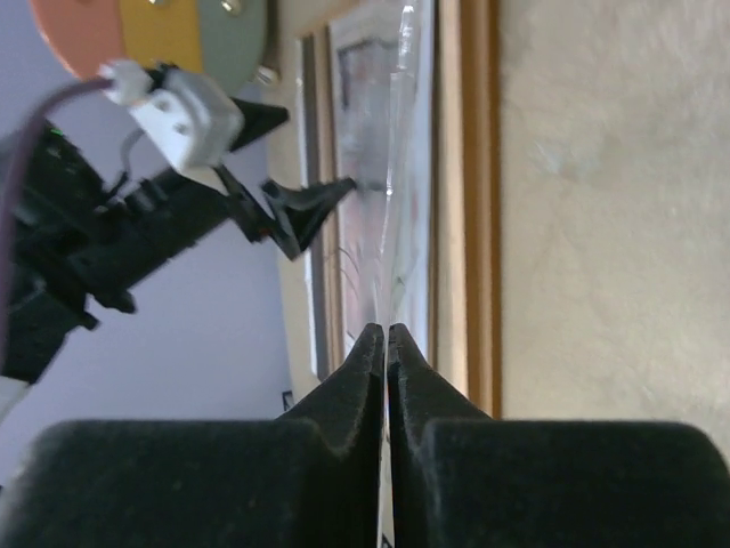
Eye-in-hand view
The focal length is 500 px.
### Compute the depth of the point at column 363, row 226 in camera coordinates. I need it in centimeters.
42.4 cm from the camera.

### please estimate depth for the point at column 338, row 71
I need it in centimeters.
It's 43.8 cm away.

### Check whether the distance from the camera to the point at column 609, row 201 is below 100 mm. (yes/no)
No.

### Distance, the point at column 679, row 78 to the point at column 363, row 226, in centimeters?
Roughly 28.7 cm.

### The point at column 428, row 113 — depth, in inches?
Looks like 11.9 in.

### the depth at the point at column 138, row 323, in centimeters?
I'd estimate 78.0 cm.

